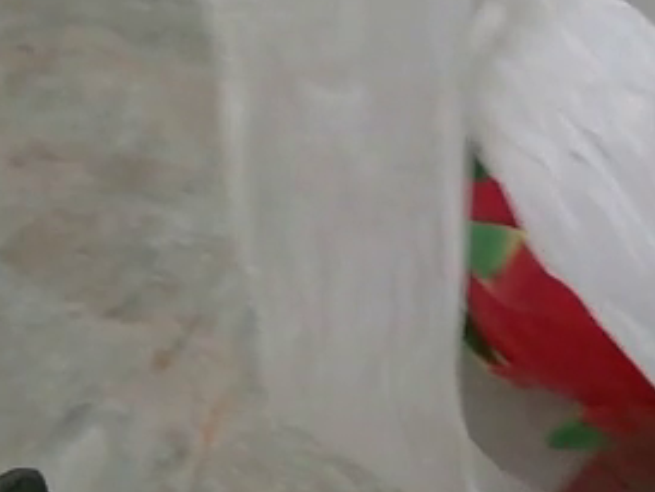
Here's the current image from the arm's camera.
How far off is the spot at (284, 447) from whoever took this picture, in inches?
15.4 in
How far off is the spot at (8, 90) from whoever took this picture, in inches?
22.9 in
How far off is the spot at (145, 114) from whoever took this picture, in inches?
20.6 in
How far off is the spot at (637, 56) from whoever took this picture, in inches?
5.5 in
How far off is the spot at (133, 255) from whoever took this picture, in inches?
18.7 in
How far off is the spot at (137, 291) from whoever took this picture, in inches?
18.2 in
